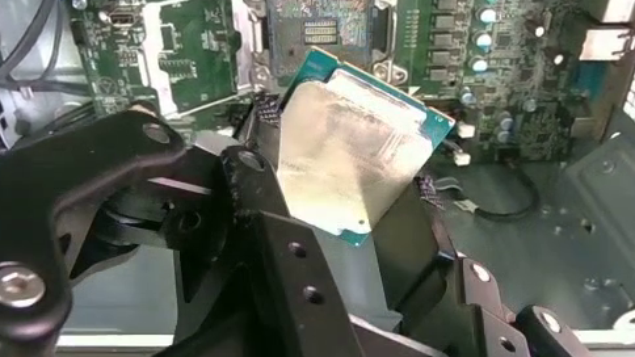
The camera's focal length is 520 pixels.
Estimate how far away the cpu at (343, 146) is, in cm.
14.8
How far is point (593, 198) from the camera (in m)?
0.268
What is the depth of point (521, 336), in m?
0.098
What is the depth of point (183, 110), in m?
0.327
